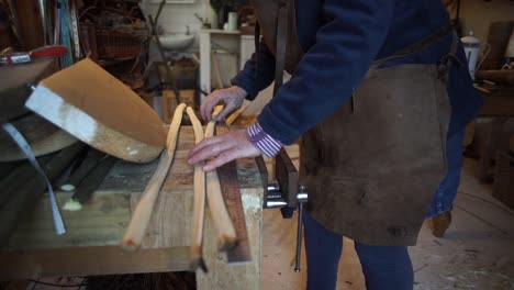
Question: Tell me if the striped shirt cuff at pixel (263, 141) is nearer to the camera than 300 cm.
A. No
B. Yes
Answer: B

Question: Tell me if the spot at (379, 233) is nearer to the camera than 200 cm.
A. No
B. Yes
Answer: B

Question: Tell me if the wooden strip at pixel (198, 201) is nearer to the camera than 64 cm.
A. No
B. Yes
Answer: A

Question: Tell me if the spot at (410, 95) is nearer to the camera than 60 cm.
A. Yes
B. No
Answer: B

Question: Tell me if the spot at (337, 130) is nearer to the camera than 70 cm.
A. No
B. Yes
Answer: A

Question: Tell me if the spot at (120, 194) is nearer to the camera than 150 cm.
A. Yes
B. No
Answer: A

